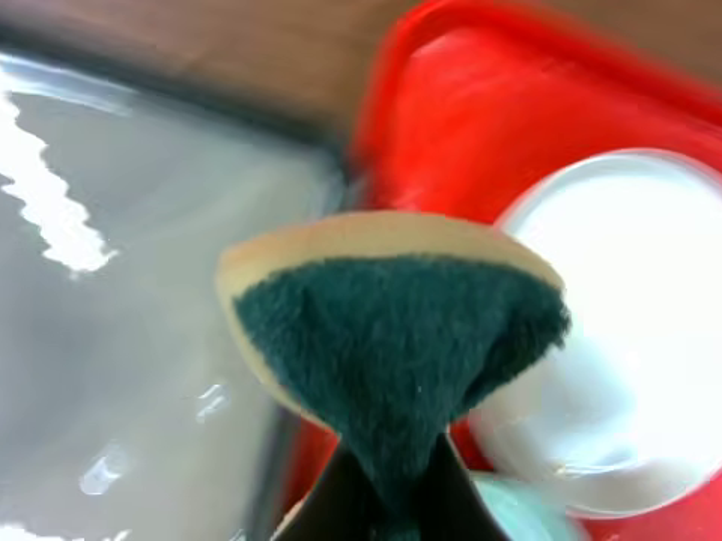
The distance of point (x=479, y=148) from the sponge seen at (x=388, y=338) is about 8 in.
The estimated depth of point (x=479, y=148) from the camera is 10 in.
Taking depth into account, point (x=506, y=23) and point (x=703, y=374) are 9 in apart.
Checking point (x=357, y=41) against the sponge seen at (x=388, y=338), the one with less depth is the sponge seen at (x=388, y=338).
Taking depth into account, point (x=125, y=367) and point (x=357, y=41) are 7 in apart.
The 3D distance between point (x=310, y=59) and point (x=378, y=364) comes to 8 in.
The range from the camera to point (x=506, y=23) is 9 in.
